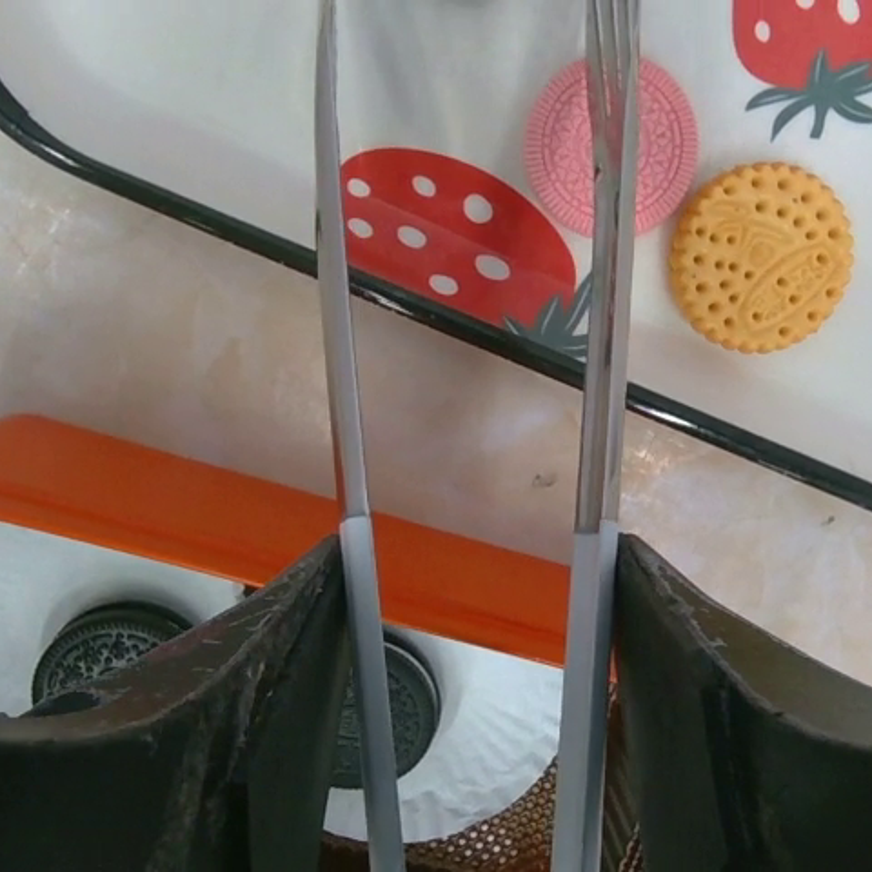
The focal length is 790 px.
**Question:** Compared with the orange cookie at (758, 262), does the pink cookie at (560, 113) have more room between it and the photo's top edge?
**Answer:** No

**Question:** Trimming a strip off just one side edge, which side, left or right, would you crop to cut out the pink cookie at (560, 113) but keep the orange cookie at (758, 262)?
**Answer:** Left

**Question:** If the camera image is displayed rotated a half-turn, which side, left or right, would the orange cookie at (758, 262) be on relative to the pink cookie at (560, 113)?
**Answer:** Left

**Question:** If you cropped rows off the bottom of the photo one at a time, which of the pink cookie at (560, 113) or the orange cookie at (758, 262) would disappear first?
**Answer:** The orange cookie

